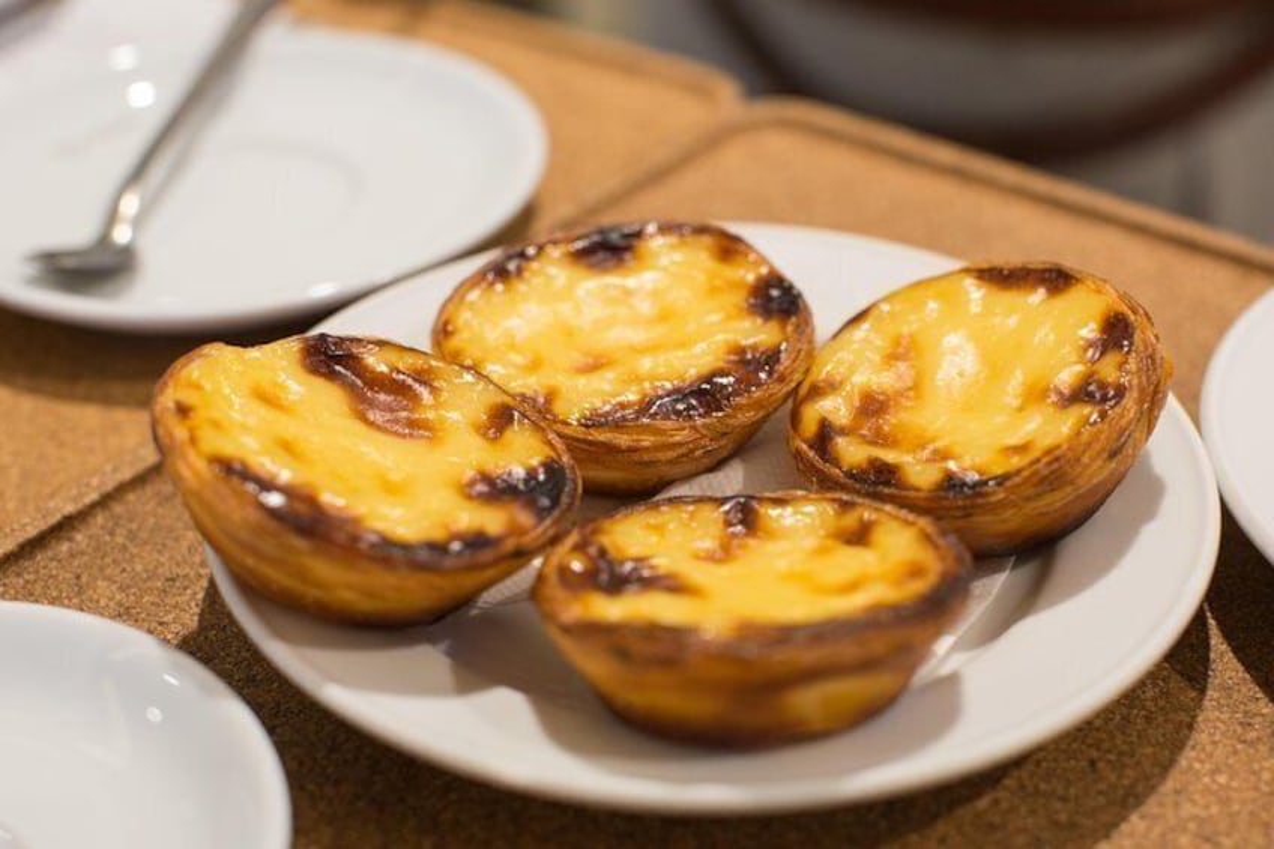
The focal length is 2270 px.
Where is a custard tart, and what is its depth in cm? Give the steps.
Location: (750, 610)
Endpoints: (546, 622), (966, 595)
Apparent span = √((966 - 546)² + (622 - 595)²) = 421 px
Physical span ≈ 7.3 cm
Distance = focal length × physical span / apparent span = 2270 × 7.3 / 421 = 39.4 cm
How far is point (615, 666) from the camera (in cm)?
38.7
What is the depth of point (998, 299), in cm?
47.7
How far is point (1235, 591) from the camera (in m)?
0.470
